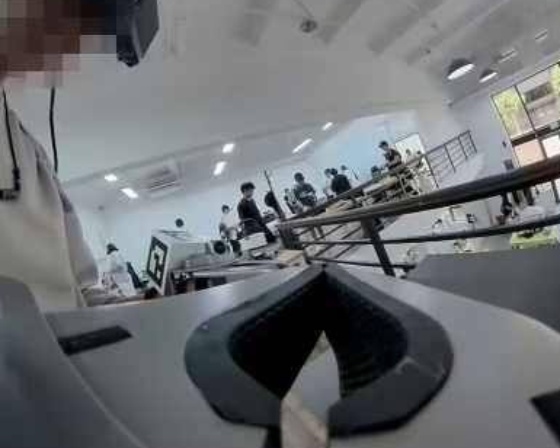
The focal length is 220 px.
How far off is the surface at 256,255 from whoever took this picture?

221.9 centimetres or so.

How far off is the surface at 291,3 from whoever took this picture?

197.8 centimetres or so.

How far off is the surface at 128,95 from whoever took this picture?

210.9 centimetres or so.

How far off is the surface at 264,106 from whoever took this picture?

269.0 centimetres or so.

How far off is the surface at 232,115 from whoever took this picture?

254.3 centimetres or so.

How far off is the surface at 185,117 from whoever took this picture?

234.9 centimetres or so.

